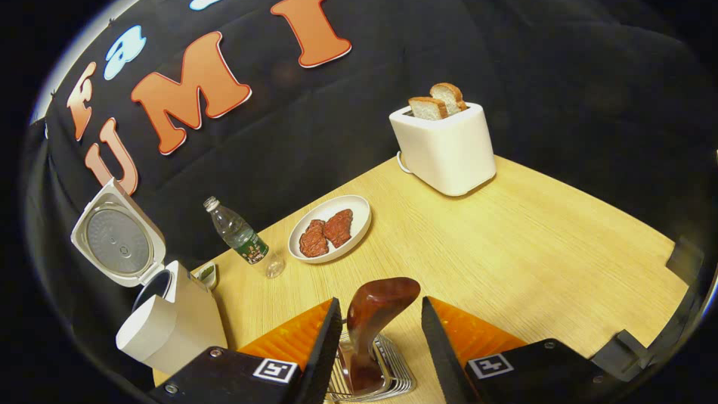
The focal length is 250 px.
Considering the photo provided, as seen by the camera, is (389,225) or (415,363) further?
(389,225)

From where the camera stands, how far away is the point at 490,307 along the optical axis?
21.9 cm

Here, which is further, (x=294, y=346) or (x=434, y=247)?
(x=434, y=247)

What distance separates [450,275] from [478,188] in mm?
206

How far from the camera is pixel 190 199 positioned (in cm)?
66.2

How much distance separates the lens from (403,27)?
1.872 ft

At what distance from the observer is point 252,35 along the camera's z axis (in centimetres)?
49.5

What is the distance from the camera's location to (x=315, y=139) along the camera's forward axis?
0.70 metres

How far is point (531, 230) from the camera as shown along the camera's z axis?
0.891ft

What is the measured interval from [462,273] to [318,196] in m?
0.58

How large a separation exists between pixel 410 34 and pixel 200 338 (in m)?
0.99

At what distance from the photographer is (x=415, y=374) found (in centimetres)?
18.9

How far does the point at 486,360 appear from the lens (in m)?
0.06

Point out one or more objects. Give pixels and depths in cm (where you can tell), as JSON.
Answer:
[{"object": "wire chopstick holder", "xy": [388, 383]}, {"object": "water bottle", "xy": [237, 235]}, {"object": "cooker", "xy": [173, 322]}, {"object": "dark wooden spoon", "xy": [377, 311], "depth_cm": 10.4}]

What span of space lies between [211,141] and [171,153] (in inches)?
6.14

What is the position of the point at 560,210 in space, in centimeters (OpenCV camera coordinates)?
(29.2, 1.8, 26.4)

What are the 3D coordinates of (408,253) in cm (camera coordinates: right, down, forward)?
(7.5, 9.0, 36.2)

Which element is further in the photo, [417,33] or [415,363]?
[417,33]
